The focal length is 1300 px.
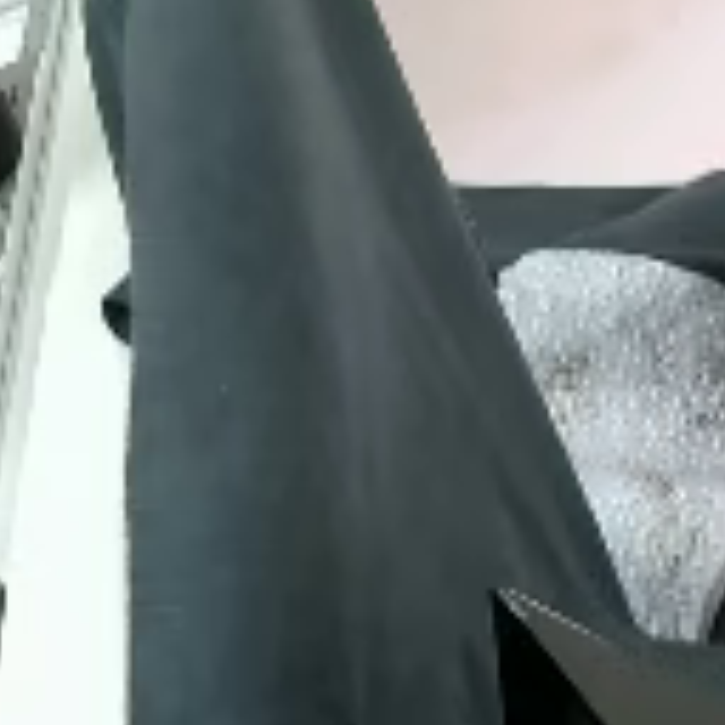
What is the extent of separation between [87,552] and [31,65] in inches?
15.43

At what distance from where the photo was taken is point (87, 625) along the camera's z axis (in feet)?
1.559

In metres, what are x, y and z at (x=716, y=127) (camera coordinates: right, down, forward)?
(0.141, -0.093, 0.549)

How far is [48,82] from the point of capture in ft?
2.555

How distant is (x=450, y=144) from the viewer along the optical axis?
602 mm

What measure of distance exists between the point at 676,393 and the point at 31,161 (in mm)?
463

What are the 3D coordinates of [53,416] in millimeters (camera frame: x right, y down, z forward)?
(-138, 24, 570)

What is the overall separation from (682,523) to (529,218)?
0.244m

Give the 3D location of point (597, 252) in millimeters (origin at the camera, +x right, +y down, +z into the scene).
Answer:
(62, -29, 356)

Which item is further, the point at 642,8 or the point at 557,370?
the point at 642,8

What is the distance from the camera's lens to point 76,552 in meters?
0.505

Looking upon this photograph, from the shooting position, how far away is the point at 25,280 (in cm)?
64.5

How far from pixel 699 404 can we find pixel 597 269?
45 mm

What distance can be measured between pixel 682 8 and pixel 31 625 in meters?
0.392

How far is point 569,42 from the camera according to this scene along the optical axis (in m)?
0.625

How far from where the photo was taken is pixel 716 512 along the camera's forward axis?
0.323 metres

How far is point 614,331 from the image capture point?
35.2 centimetres

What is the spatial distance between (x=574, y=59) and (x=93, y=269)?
24.6cm

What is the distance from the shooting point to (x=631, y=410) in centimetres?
35.3

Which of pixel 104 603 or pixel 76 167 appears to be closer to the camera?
pixel 104 603
